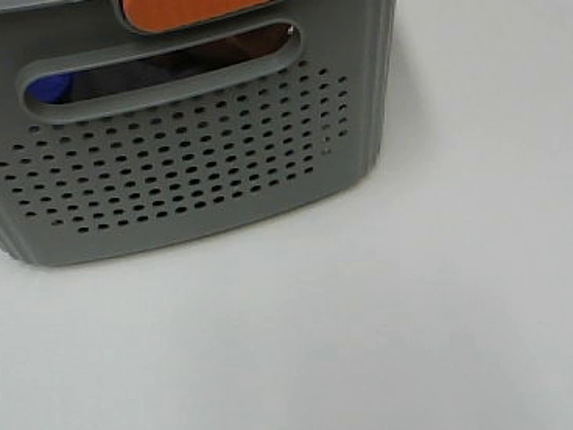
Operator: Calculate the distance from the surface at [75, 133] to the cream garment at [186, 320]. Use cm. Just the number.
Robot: not visible
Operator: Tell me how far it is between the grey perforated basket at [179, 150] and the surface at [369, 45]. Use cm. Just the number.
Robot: 10.4
